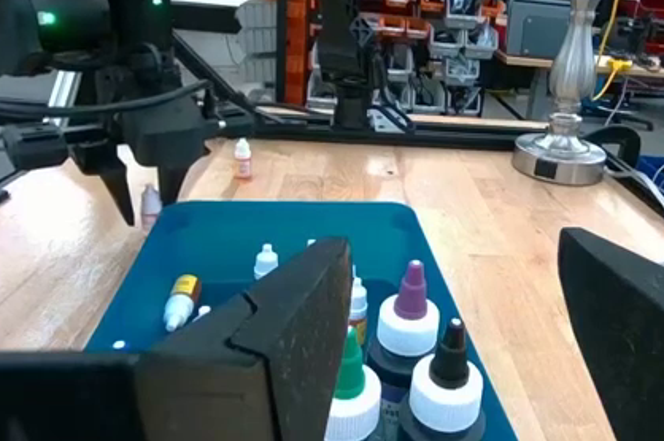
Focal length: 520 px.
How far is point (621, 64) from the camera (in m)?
2.272
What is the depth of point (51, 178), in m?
0.570
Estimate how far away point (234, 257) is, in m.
0.398
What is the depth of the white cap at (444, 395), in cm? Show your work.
Physical span ≈ 2.6 cm
Endpoints: (411, 390), (480, 401)
Span in the image = sqrt((480 - 411)^2 + (401 - 390)^2) = 70 px
Distance = focal length * physical span / span in the image = 520 * 2.6 / 70 = 19.3 cm
